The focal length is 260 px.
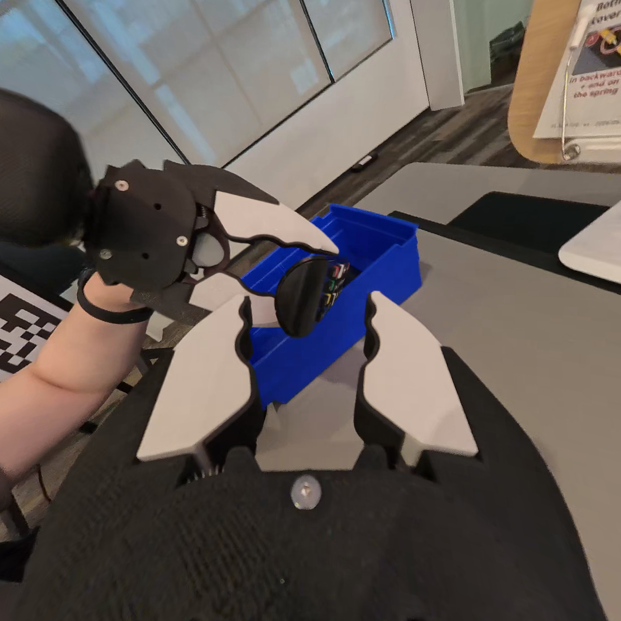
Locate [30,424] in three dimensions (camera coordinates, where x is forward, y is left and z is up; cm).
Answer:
(30.5, 32.8, -13.3)

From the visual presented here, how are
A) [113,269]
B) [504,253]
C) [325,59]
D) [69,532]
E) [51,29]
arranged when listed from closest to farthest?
[69,532], [113,269], [504,253], [51,29], [325,59]

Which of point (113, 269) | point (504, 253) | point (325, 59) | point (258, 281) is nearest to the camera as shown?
point (113, 269)

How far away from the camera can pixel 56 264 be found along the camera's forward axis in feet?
3.43

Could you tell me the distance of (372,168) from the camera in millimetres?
2655

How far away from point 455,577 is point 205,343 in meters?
0.09

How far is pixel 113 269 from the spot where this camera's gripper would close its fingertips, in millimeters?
116

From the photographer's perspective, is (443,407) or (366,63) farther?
(366,63)

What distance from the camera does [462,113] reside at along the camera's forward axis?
8.055 feet

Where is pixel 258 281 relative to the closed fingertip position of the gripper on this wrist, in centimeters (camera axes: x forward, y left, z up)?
(33.2, 9.4, 4.7)

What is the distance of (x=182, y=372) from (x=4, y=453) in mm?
389

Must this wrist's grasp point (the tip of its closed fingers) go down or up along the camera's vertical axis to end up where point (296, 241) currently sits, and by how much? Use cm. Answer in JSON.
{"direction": "up", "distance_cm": 4.2}

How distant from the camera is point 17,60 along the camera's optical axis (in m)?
1.72

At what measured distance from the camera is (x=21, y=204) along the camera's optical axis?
0.248ft

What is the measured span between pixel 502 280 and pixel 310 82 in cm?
293.8

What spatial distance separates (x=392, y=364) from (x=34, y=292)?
35.40 inches

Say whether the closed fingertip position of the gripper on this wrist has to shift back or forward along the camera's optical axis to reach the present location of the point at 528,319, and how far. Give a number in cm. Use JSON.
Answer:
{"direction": "forward", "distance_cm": 13.6}

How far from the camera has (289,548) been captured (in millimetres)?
43

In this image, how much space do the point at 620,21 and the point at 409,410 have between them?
1.017 feet

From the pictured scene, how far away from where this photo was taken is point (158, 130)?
2.15m

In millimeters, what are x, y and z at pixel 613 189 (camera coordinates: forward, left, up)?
(331, -385, 154)

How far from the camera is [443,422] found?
0.219ft

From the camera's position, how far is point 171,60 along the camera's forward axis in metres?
2.00

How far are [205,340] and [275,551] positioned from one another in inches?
2.72

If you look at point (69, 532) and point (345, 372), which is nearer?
point (69, 532)

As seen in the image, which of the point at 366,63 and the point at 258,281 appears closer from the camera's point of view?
the point at 258,281

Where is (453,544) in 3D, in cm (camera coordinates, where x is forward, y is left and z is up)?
(4.3, -2.4, -3.9)
